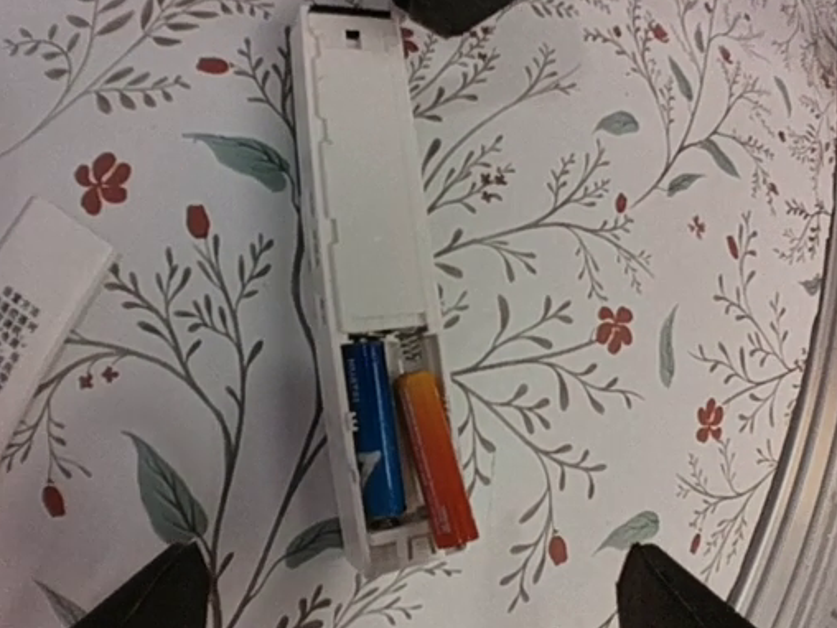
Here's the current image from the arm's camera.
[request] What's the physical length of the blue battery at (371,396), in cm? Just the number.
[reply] 4.2
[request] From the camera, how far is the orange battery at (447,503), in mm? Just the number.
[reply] 121
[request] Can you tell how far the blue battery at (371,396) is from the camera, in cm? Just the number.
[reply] 12.8
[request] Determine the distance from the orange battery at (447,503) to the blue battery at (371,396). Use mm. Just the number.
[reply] 30
